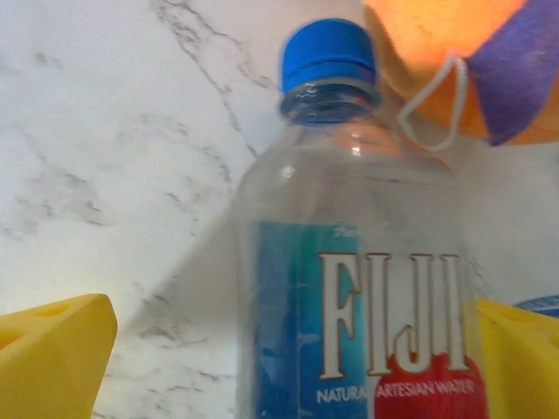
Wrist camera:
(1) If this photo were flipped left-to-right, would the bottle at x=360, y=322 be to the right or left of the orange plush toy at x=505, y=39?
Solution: right
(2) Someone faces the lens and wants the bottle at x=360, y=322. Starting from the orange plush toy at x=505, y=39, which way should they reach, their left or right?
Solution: right
